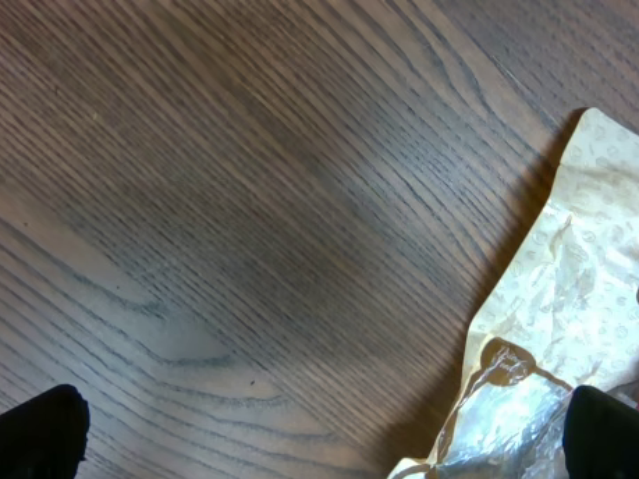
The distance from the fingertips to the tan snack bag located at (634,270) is 14.4 centimetres.
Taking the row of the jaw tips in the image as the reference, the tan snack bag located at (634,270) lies above it.
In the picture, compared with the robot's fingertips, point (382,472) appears lower.
